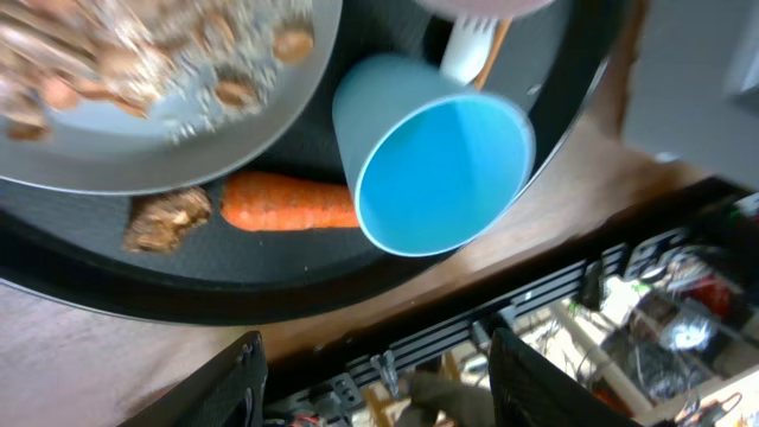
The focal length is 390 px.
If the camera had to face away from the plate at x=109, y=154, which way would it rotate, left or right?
Right.
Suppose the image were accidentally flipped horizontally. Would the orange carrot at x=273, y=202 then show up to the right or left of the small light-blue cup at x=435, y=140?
Right.
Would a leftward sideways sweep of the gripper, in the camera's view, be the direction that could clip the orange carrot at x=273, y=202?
Yes.
